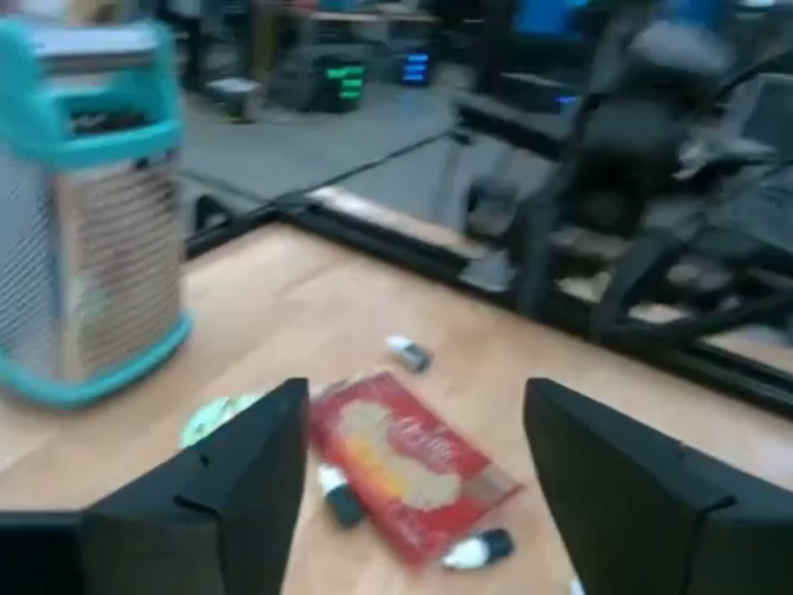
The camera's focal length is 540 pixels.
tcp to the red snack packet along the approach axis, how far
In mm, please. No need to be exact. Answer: 222 mm along the approach axis.
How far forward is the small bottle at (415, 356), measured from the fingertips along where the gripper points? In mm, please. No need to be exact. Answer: 378 mm forward.
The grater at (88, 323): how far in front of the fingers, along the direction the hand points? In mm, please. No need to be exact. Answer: About 249 mm along the axis.
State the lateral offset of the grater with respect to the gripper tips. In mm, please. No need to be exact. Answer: 206 mm left, approximately.
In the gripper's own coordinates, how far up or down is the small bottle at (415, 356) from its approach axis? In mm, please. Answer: Move 172 mm down.
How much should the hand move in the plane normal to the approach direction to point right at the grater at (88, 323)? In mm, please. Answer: It's 206 mm left and 85 mm down.
